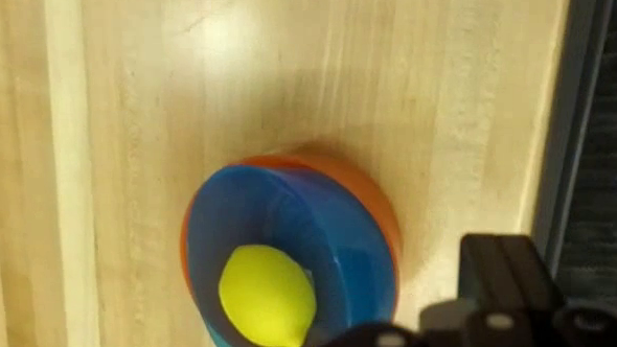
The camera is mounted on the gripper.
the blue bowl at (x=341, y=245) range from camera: 331 mm.
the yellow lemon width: 53 mm.
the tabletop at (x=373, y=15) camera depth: 375 mm.
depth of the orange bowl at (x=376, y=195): 386 mm.
